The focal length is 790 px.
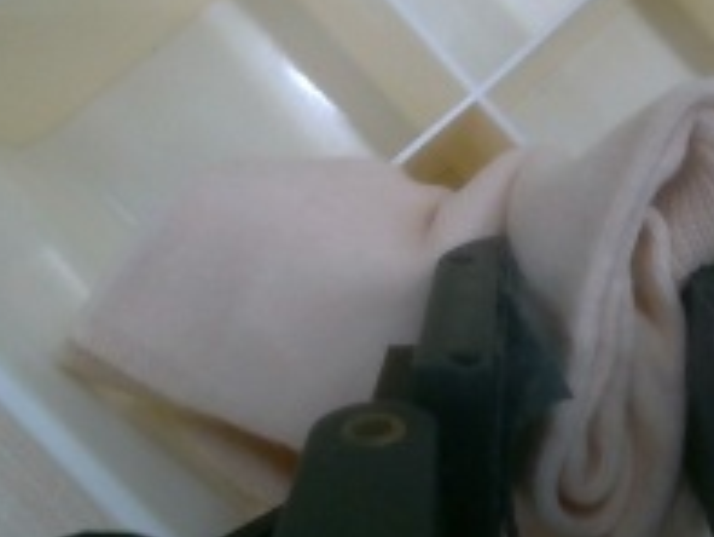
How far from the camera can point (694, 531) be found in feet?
0.264

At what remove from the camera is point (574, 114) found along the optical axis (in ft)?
0.544

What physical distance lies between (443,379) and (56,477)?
12.0 centimetres

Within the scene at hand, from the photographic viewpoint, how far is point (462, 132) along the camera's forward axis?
107mm

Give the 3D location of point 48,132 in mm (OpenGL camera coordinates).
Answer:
(-60, 27, -171)

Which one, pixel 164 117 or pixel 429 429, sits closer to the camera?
pixel 429 429

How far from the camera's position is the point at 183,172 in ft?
0.555

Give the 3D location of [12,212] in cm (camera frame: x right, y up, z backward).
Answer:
(-6.6, 1.1, -16.9)

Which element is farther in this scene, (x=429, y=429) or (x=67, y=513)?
(x=67, y=513)

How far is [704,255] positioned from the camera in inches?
3.33

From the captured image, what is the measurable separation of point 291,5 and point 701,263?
0.113 metres

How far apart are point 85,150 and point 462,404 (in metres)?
0.122

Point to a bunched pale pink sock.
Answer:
(599, 306)

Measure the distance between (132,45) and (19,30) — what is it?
1.04 inches

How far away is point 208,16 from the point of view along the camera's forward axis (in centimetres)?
17.0

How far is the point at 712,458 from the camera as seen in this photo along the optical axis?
0.242ft

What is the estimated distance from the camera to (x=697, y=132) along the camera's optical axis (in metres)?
0.081
